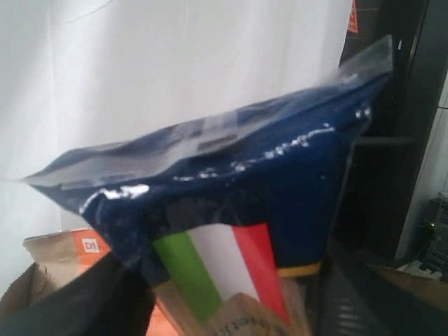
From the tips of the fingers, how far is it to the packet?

3.3 cm.

